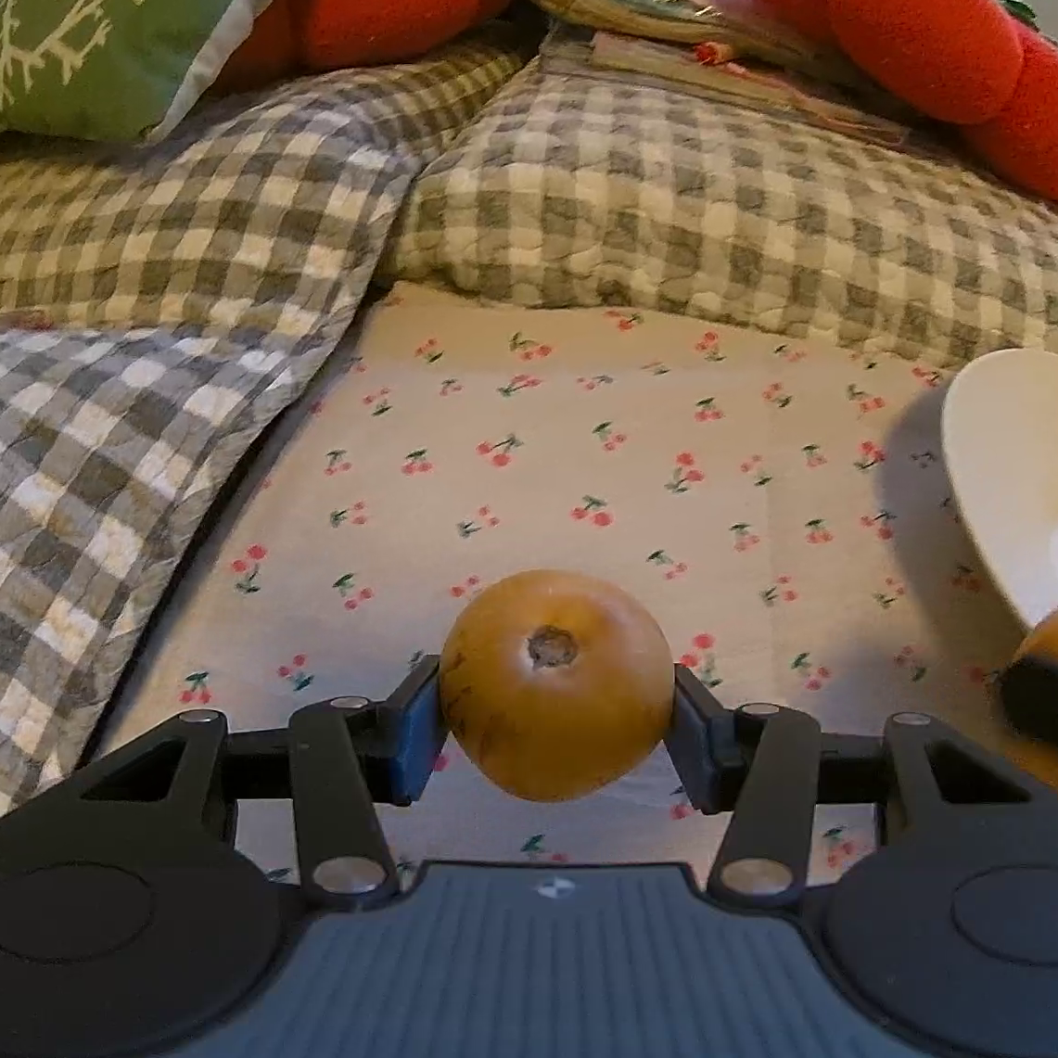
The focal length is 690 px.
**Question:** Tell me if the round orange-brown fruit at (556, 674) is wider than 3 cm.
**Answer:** yes

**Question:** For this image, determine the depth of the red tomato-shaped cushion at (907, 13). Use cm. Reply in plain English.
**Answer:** That's 28.4 cm.

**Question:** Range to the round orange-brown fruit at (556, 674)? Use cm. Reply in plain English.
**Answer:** Approximately 11.9 cm.

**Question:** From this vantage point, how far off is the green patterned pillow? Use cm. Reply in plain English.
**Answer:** Looks like 22.8 cm.

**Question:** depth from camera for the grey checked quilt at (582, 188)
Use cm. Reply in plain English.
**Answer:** It's roughly 29.1 cm from the lens.

